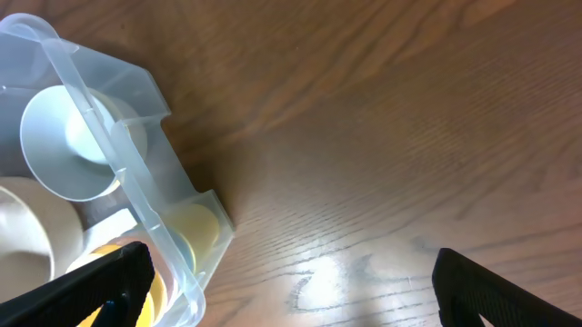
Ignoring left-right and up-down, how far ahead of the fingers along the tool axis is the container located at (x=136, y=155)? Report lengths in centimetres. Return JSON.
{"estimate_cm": 14.0}
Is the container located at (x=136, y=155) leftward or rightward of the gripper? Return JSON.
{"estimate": "left"}
